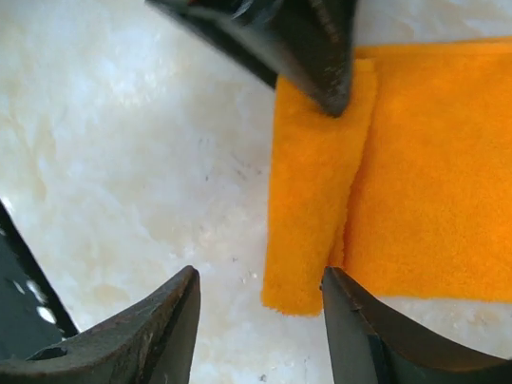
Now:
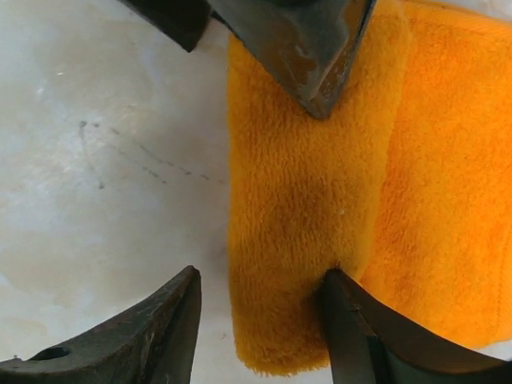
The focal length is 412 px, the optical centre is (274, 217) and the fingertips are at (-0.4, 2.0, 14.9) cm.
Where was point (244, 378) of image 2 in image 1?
[290, 333]
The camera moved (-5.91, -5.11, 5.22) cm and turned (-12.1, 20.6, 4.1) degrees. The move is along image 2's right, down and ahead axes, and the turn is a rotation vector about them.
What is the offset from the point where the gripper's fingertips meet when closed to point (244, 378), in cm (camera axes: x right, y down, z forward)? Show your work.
Same point in image 1: (290, 333)
Lens distortion: small
Corrected for the turn = (290, 333) rotated by (12.1, -20.6, -4.1) degrees = (144, 250)
Shift in y = 250 - 378 = -128 px
Pixels from centre = 250 - 217 = 33 px
Depth = (focal length * move down - pixels from centre * move ahead) / shift = (412 * (-5.11) - 33 * 5.22) / (-128) = (-2105.32 - 172.26) / (-128) = -2277.58 / (-128) = 17.8 cm
Right of the camera = (x - centre x) * depth / focal length = (244 - 274) * 17.8 / 412 = -1.3 cm
Down from the camera = (y - centre y) * depth / focal length = (378 - 217) * 17.8 / 412 = 7.0 cm
From the fingertips = (right, down, depth) - fingertips = (-1.3, 7.0, 17.8) - (-0.4, 2.0, 14.9) = (-0.9, 5.0, 2.9) cm
Between the fingers? no
